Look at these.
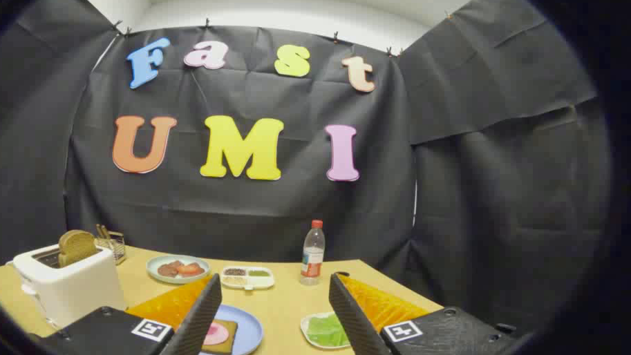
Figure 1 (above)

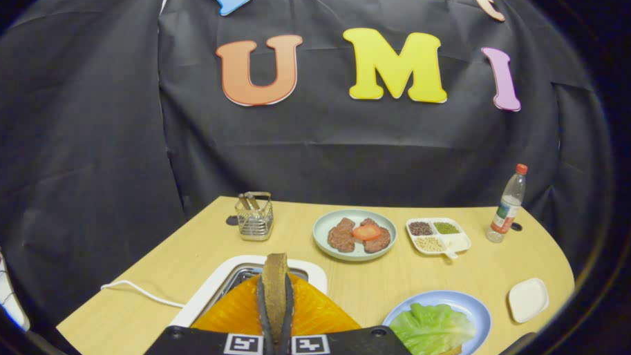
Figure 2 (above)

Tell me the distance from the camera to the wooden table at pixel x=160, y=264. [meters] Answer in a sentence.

The wooden table at pixel x=160, y=264 sits about 0.396 m away.

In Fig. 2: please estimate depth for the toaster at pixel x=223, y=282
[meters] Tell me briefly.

0.182 m from the camera.

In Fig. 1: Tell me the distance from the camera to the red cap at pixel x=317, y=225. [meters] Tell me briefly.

0.625 m, roughly.

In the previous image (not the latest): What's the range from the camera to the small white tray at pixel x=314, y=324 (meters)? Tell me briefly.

About 0.361 m.

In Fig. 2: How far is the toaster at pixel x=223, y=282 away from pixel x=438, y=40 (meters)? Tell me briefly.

0.985 m

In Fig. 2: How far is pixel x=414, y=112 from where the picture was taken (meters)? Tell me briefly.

Depth: 0.697 m.

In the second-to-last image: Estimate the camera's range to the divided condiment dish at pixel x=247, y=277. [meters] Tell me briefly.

Roughly 0.593 m from the viewpoint.

